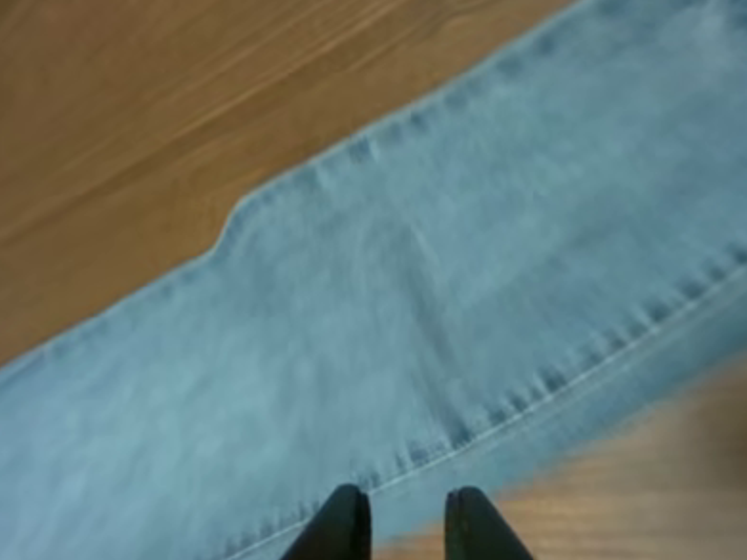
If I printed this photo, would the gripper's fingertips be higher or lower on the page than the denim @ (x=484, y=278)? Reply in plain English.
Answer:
In the photo, the gripper's fingertips appear lower than the denim @ (x=484, y=278).
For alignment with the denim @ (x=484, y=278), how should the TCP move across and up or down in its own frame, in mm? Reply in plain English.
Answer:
In the gripper frame, pointing the fingers straight at the denim @ (x=484, y=278) calls for a shift of 31 millimetres right and 29 millimetres down.
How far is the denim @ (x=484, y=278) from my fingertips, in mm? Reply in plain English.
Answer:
Measured from the fingertips, the denim @ (x=484, y=278) is 166 millimetres away.
